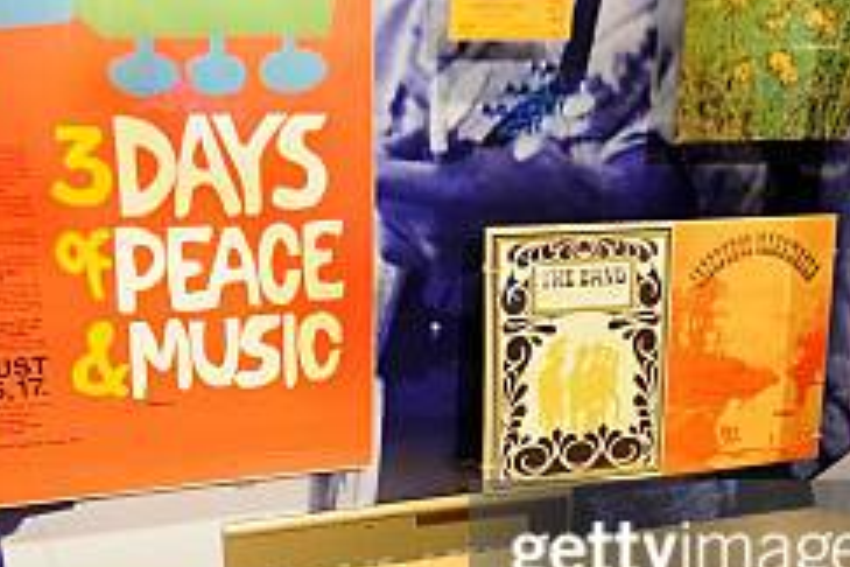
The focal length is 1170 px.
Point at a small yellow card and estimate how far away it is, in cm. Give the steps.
Pixel: (508, 8)
Opposite edges: (449, 8), (575, 12)
Apparent span = sqrt((575 - 449)**2 + (12 - 8)**2) = 126 px
Actual span ~ 11.8 cm
Depth = focal length * actual span / apparent span = 1170 * 11.8 / 126 = 109.6 cm
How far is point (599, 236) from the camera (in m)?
1.16
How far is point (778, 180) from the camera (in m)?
1.23
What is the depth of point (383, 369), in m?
1.14
